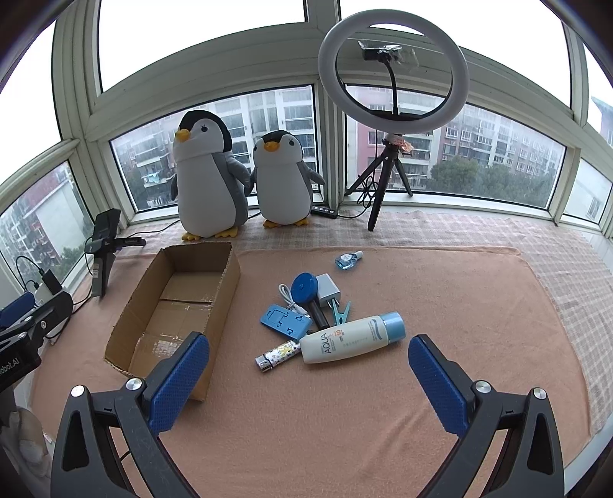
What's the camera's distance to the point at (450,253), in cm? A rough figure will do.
Approx. 44 cm
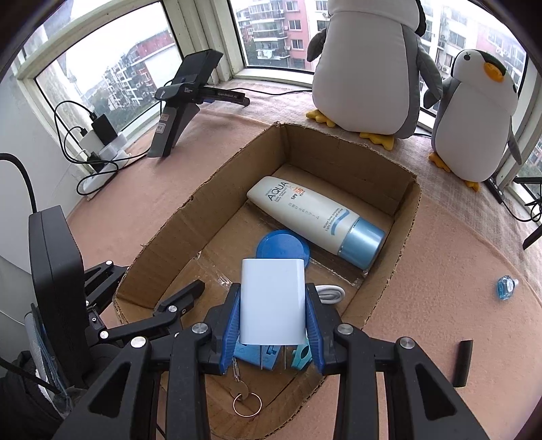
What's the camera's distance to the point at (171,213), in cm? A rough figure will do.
Approx. 25 cm
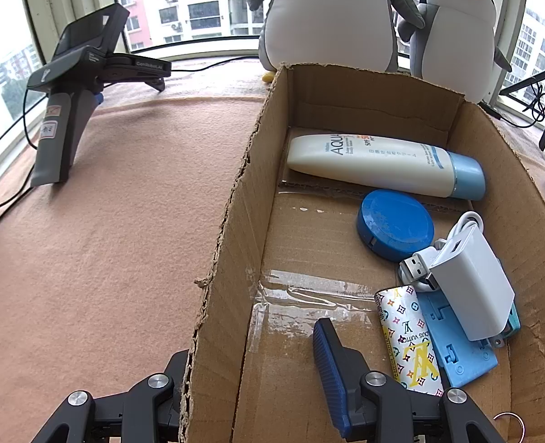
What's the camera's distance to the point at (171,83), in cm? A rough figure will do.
Approx. 34 cm
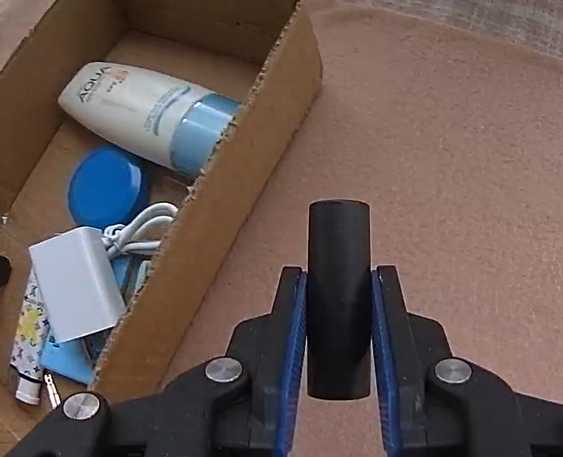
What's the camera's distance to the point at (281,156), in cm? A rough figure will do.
Approx. 23 cm
